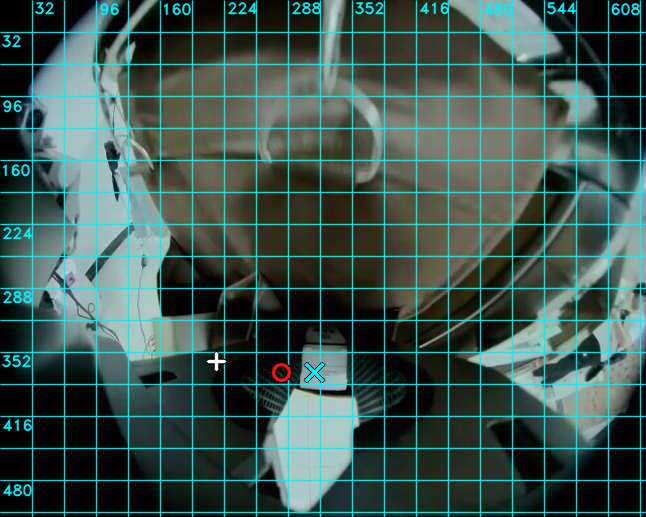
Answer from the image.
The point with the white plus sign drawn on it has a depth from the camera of 4 centimetres.
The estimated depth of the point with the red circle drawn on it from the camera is 6 centimetres.
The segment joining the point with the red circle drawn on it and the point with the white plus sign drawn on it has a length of 3 centimetres.
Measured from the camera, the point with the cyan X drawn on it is 8 centimetres away.
